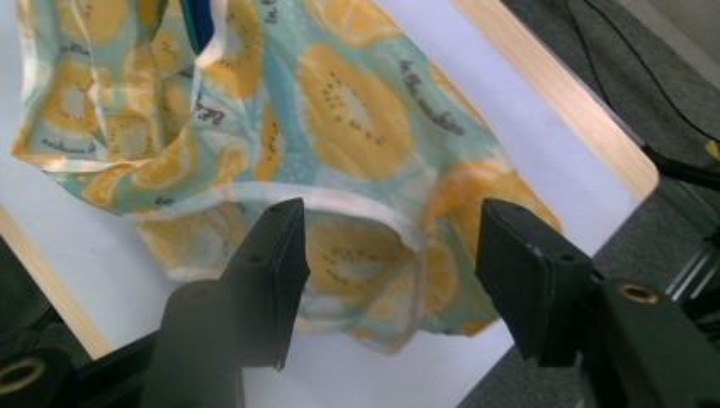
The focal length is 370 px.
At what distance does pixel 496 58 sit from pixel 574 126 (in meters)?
0.123

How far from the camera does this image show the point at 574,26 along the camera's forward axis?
1.295m

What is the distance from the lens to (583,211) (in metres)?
0.403

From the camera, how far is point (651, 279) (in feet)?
3.702

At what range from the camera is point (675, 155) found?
123.0cm

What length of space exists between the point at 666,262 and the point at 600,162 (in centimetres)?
102.3

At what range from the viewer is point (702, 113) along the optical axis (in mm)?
1274

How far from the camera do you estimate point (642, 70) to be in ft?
4.219

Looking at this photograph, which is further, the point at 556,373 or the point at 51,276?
the point at 556,373

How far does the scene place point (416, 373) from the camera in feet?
1.133

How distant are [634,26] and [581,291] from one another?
66.78 inches

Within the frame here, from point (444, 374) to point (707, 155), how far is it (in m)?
1.452

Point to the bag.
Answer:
(357,109)

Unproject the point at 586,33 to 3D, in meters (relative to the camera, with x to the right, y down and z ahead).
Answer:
(0.803, -0.602, 1.293)

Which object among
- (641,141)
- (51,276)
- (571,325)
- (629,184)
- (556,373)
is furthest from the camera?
(641,141)

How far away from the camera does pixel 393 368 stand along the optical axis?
0.344m

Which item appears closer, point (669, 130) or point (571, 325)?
point (571, 325)

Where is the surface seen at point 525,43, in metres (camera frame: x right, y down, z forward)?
(0.206, -0.199, 0.455)
